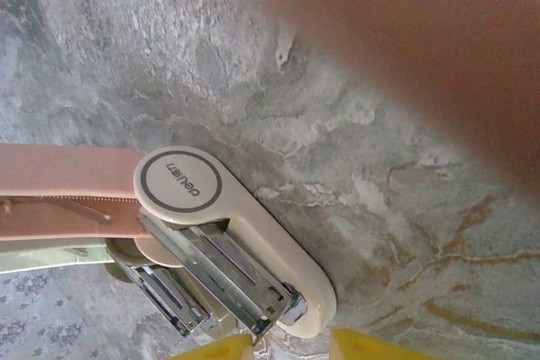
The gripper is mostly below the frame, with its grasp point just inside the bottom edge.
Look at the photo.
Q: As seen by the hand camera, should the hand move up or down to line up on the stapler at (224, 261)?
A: Up.
